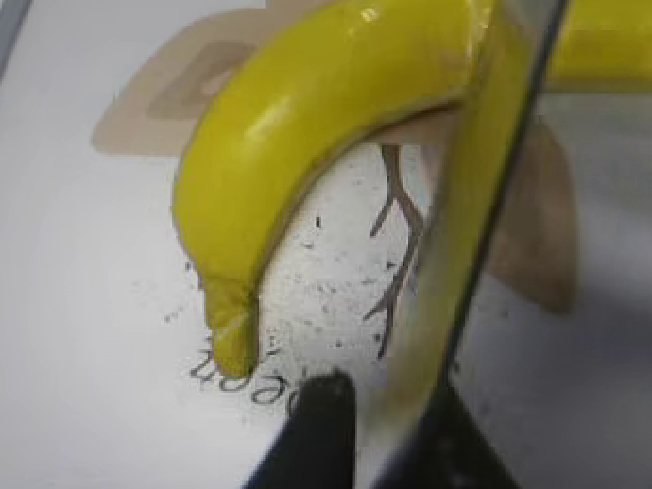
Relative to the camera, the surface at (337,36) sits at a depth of 22.3 cm.
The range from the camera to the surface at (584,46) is 22.1 cm.
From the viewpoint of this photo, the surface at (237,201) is 23.0 cm away.
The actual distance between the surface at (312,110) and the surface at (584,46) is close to 6.8 cm.
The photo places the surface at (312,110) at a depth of 22.4 cm.
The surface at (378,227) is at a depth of 25.2 cm.
